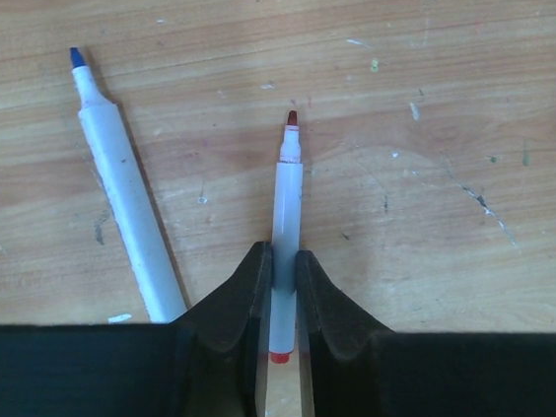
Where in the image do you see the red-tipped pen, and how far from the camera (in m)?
(286, 192), 0.142 m

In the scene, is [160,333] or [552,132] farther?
[552,132]

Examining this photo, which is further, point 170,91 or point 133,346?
point 170,91

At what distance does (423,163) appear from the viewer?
0.148 meters

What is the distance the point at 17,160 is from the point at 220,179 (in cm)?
7.1

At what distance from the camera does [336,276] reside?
154mm

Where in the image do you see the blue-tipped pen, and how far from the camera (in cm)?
(121, 207), 14.0 cm

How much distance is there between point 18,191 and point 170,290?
0.209ft

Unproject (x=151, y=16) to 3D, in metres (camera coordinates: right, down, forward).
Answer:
(-0.042, -0.063, 0.140)

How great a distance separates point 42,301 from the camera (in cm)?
15.6

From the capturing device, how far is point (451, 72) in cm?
14.3

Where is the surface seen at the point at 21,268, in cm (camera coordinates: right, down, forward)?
(-9.2, 2.2, 15.4)

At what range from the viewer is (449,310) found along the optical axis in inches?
6.16

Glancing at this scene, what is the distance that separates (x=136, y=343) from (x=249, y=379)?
0.038 m

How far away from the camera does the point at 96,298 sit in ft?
0.511

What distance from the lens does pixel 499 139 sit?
0.147 m

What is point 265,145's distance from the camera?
0.147m

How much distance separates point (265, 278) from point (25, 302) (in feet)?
0.317
